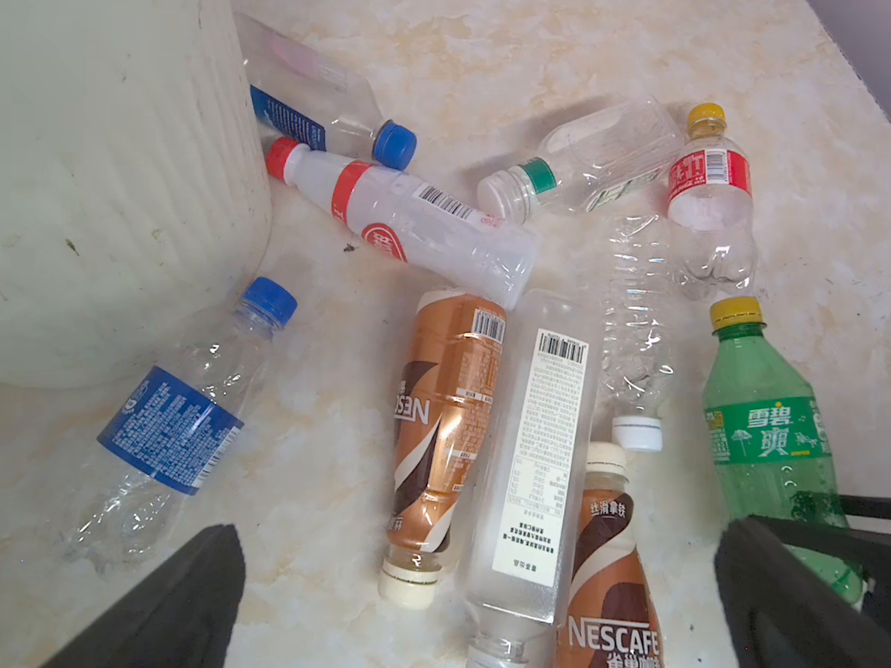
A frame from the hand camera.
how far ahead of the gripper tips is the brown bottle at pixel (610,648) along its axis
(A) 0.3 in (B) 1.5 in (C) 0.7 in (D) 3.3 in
D
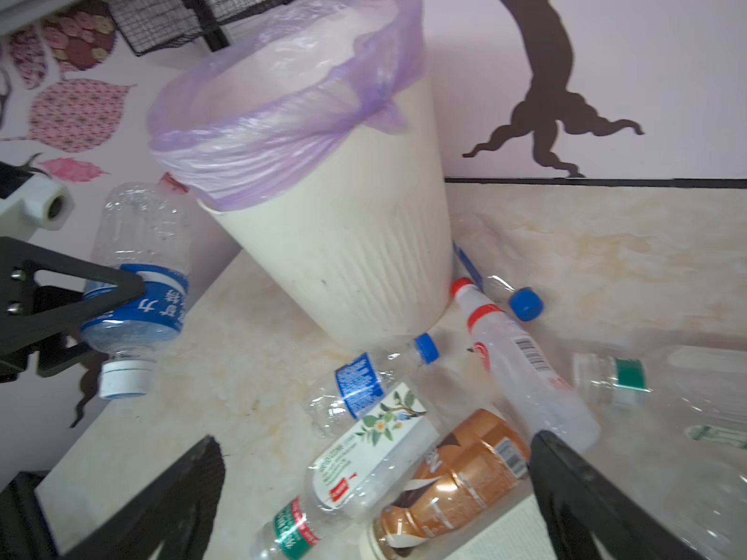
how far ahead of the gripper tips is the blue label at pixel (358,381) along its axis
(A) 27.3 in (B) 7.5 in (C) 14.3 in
B
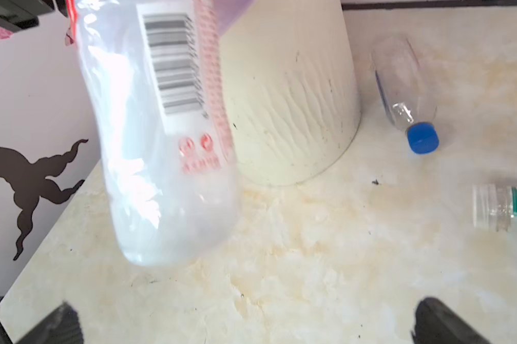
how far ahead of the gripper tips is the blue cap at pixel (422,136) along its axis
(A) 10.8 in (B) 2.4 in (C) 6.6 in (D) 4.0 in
A
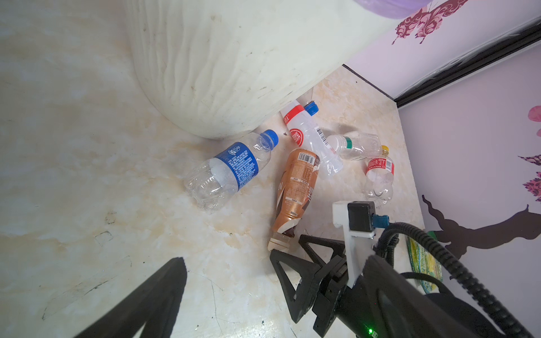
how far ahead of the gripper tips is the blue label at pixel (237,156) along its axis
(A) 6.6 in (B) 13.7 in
A
